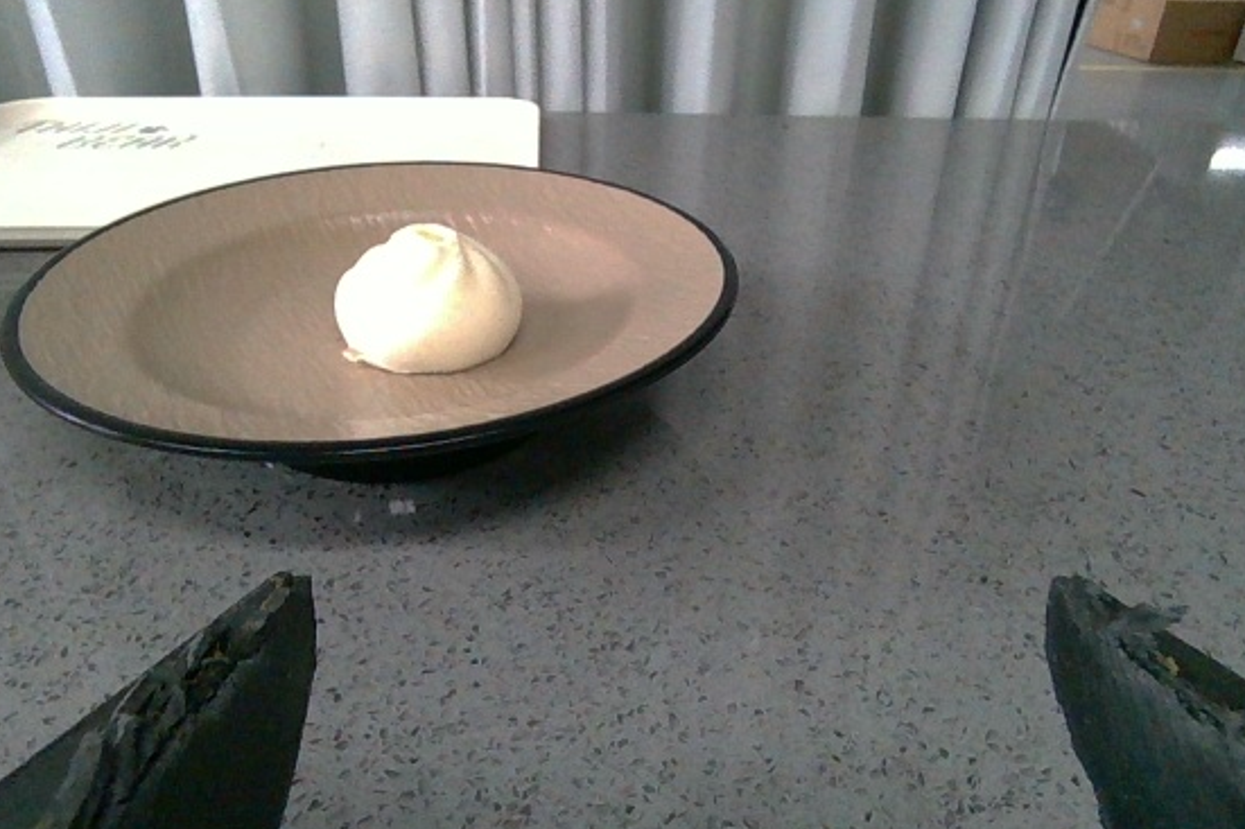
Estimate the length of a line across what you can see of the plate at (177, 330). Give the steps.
Actual span ≈ 20.8 cm
Opposite edges: (12, 374), (730, 257)
Apparent span = √((730 − 12)² + (374 − 257)²) = 727 px
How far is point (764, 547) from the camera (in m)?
0.245
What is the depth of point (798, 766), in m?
0.184
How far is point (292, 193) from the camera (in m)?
0.357
